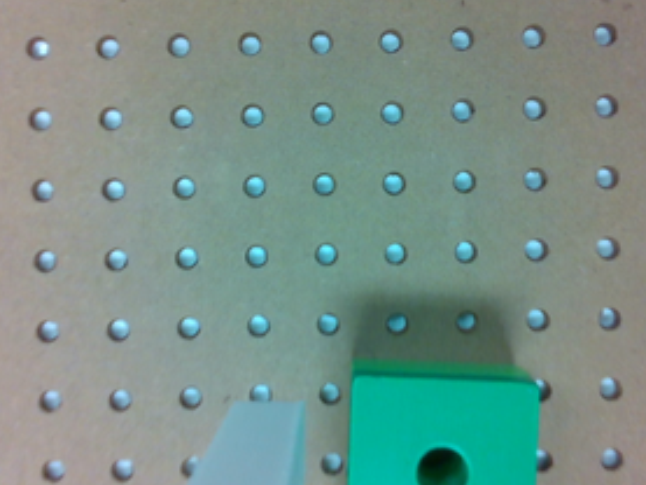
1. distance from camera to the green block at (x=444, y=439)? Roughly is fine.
About 23 cm.
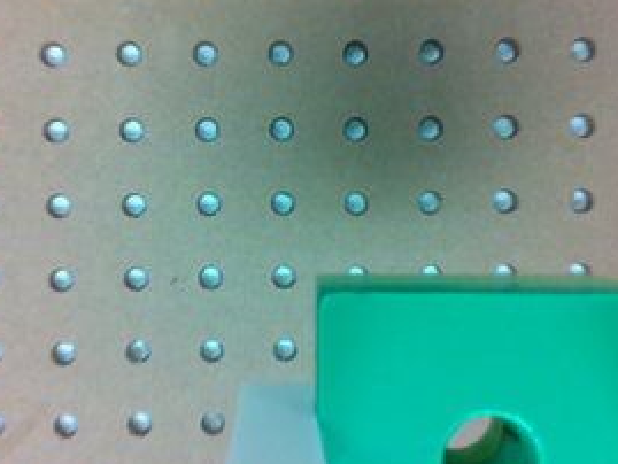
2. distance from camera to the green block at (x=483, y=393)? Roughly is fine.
About 12 cm.
